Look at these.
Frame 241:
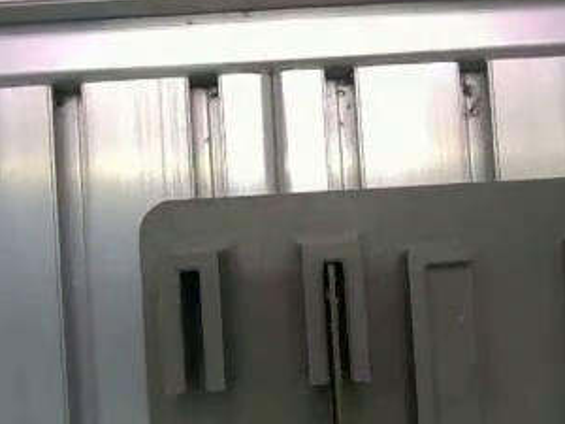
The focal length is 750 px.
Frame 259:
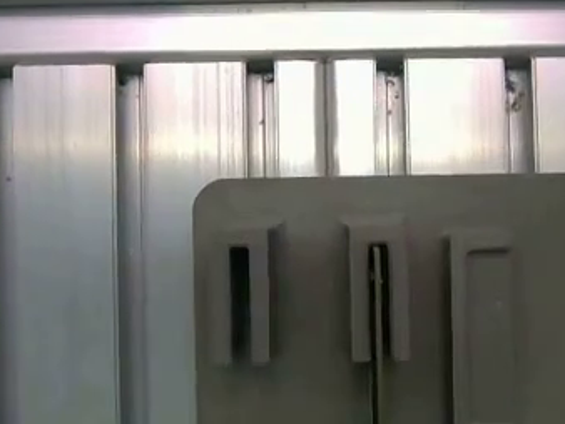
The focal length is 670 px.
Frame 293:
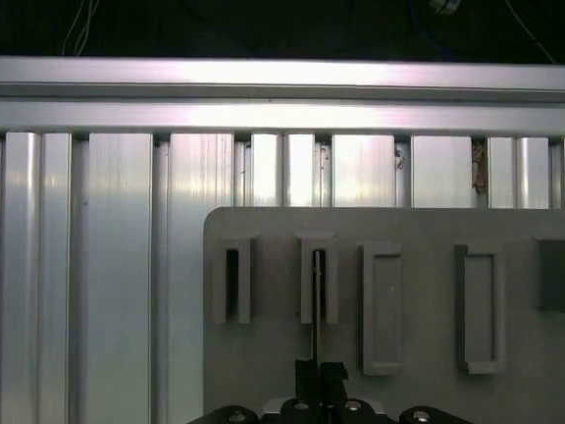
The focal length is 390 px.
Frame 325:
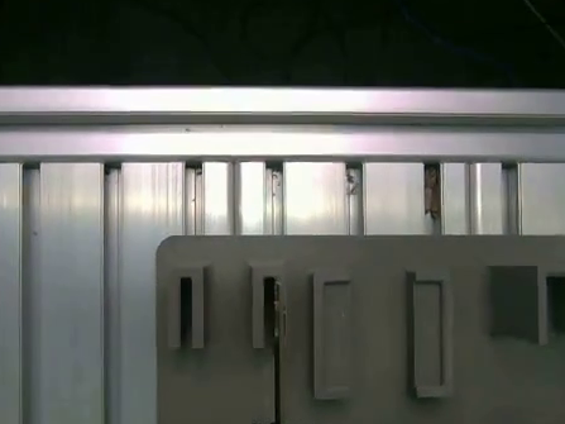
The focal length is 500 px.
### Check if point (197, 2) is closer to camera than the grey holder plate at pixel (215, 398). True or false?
False.

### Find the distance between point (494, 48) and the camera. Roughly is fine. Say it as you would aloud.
One hundred sixteen centimetres.

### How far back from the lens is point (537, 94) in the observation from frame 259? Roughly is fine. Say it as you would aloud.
Twenty centimetres.

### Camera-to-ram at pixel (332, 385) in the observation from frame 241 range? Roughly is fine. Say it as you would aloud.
Twenty centimetres.

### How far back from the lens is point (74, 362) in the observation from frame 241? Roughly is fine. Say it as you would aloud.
Twenty-two centimetres.

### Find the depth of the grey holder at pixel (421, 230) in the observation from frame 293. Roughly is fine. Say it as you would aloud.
Eighteen centimetres.

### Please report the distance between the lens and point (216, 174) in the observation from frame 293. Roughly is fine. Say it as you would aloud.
Nineteen centimetres.

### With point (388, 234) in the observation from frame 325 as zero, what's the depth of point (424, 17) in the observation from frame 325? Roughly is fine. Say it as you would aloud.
Eighty-nine centimetres.

